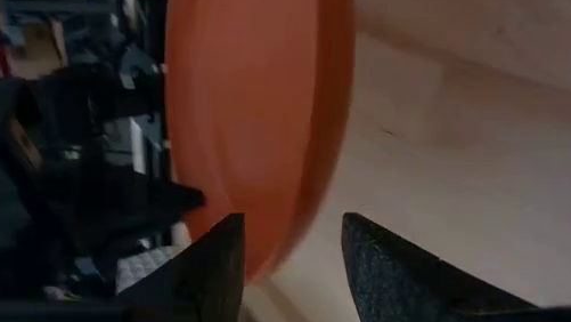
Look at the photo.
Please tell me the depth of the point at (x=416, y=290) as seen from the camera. 6.6 cm
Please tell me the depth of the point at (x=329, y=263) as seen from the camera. 28.5 cm
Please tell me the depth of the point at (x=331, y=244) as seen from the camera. 28.0 cm
